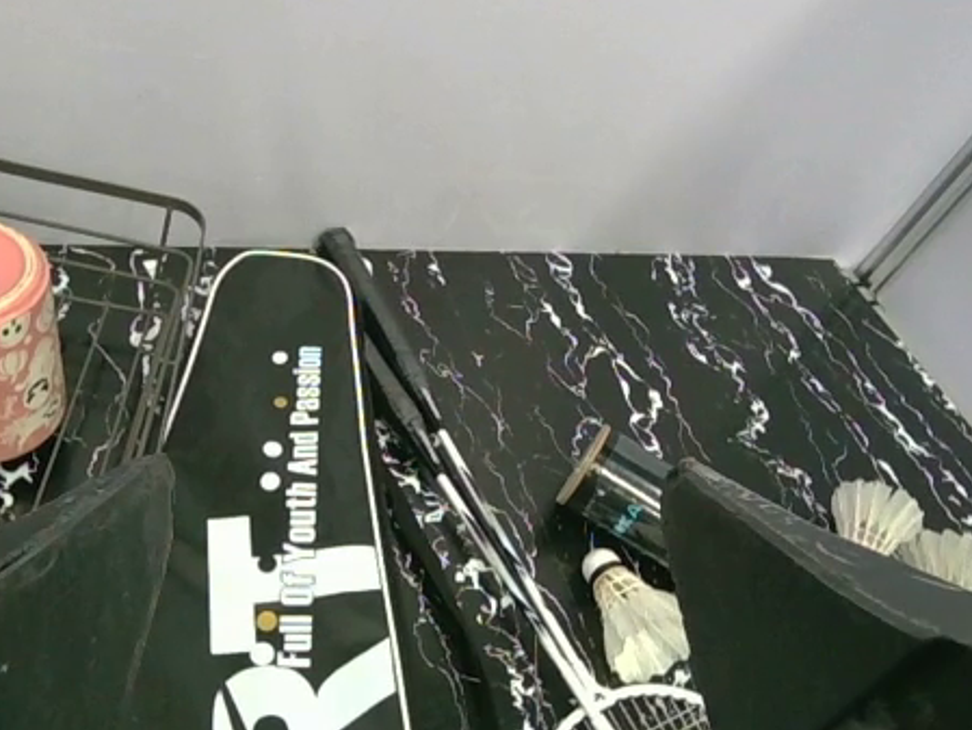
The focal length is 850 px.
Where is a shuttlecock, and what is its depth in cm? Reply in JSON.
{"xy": [646, 635], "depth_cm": 51.9}
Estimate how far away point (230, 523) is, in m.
0.513
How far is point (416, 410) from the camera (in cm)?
61.2
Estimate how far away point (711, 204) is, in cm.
83.6
